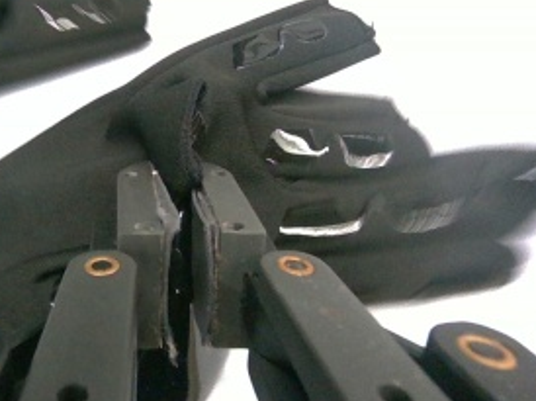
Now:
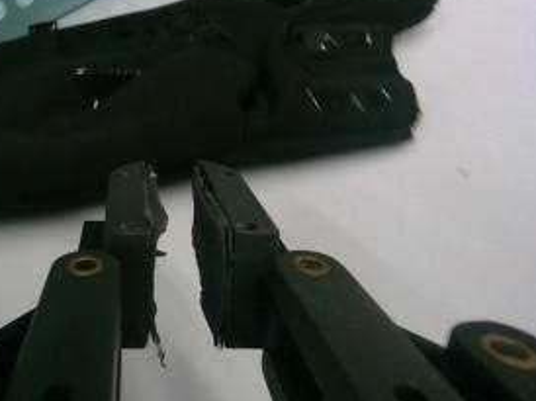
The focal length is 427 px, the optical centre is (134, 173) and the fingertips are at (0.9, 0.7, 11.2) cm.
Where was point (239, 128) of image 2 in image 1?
out of view
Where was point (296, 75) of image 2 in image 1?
out of view
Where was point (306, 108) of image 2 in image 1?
[38, 25]
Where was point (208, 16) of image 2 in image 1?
out of view
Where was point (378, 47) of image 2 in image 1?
out of view
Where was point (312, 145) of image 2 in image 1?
[51, 61]
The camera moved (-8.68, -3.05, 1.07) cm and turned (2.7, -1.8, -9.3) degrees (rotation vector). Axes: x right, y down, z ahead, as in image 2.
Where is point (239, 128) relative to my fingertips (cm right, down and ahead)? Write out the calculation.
Same point in image 1: out of view, so can't triangulate
Estimated depth: about 15.5 cm
Right of the camera = (x - centre x) * depth / focal length = (239 - 134) * 15.5 / 427 = 3.8 cm
Down from the camera = (y - centre y) * depth / focal length = (128 - 173) * 15.5 / 427 = -1.6 cm
From the fingertips = (right, down, depth) - fingertips = (3.8, -1.6, 15.5) - (0.9, 0.7, 11.2) = (2.9, -2.3, 4.3) cm
Between the fingers? no
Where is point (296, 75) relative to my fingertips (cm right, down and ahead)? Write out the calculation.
Same point in image 1: out of view, so can't triangulate
Estimated depth: about 16.4 cm
Right of the camera = (x - centre x) * depth / focal length = (296 - 134) * 16.4 / 427 = 6.2 cm
Down from the camera = (y - centre y) * depth / focal length = (75 - 173) * 16.4 / 427 = -3.8 cm
From the fingertips = (right, down, depth) - fingertips = (6.2, -3.8, 16.4) - (0.9, 0.7, 11.2) = (5.3, -4.5, 5.2) cm
Between the fingers? no
